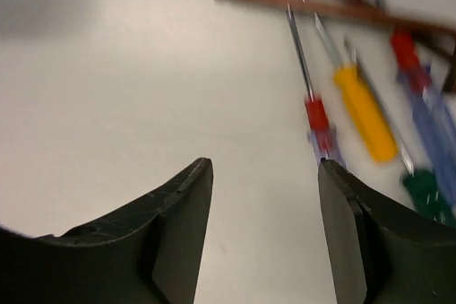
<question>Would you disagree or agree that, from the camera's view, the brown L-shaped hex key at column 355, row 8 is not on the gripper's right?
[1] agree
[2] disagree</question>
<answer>2</answer>
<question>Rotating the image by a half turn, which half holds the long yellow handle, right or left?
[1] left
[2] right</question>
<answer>1</answer>
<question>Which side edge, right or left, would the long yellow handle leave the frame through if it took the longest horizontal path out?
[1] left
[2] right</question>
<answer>1</answer>
